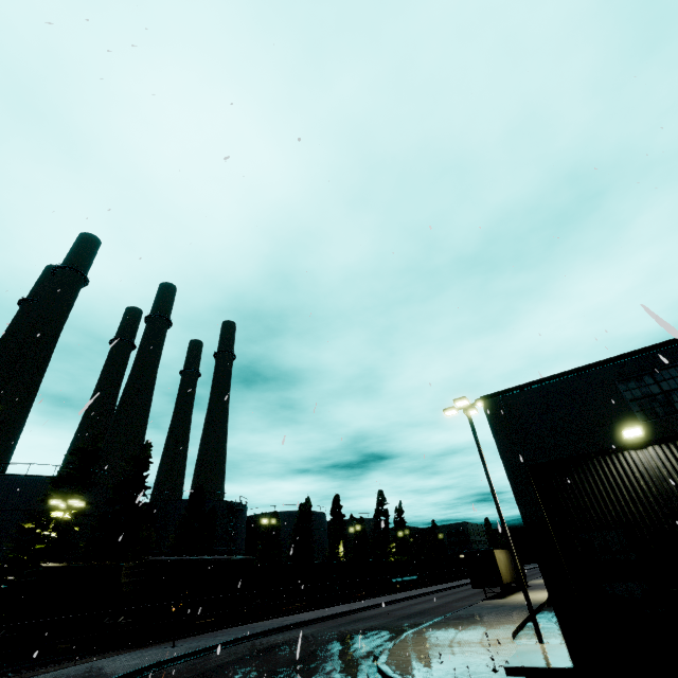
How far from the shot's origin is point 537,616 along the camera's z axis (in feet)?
65.5

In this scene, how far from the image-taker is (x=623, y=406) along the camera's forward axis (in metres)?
10.7

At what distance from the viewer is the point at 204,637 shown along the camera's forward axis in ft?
77.0

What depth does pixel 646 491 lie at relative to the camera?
960 cm

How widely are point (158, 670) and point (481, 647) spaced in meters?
15.0

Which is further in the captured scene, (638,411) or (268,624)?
(268,624)

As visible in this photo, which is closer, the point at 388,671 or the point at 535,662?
the point at 535,662

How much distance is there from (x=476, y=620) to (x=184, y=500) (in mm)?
42318

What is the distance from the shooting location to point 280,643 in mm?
19938

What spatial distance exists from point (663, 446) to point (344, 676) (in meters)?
13.2

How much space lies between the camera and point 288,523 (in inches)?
2474

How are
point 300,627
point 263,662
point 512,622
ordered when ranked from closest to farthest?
1. point 263,662
2. point 512,622
3. point 300,627

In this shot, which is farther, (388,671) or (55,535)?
(55,535)

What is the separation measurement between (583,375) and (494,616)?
1680cm

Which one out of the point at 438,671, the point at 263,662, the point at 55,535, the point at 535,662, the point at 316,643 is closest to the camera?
the point at 535,662

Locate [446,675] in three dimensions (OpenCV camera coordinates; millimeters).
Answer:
(3226, 10092, 10172)

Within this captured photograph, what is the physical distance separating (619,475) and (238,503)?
2140 inches

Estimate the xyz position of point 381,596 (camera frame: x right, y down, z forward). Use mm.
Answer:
(5715, 34361, 45156)

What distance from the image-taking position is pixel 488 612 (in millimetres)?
21125

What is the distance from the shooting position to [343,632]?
69.3 feet

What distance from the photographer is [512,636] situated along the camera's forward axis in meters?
14.6

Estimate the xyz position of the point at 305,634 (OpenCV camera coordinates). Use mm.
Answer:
(-2187, 19337, 22219)

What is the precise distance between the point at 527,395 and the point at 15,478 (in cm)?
4423
